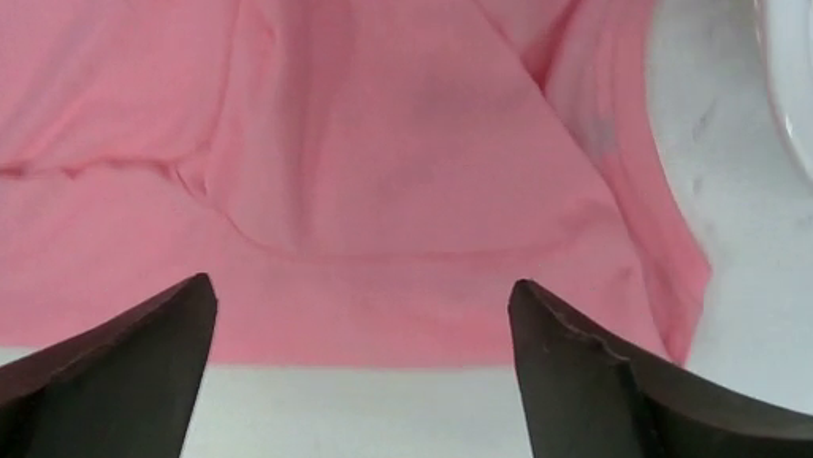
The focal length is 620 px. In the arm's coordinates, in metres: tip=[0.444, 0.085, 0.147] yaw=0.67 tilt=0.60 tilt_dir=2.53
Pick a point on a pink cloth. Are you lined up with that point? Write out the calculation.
Pink cloth: pixel (320, 72)
Going straight down, the gripper lands at: (431, 173)
Error right in the image ≈ -0.048 m
Error up in the image ≈ 0.043 m
Image right, in the arm's axes = (cos(yaw), sin(yaw)) = (cos(0.67), sin(0.67)) = (0.784, 0.621)
Image up, in the arm's axes = (-sin(yaw), cos(yaw)) = (-0.621, 0.784)
Move = error right * image right + error up * image up = -0.048 * (0.784, 0.621) + 0.043 * (-0.621, 0.784) = (-0.064, 0.004) m
Target = tip + move = (0.444, 0.085) + (-0.064, 0.004) = (0.380, 0.089) m
Distance to move = sqrt((-0.064)^2 + 0.004^2) = 0.064 m
Lined up (within 0.02 m)? 0.064 >= 0.02, so no
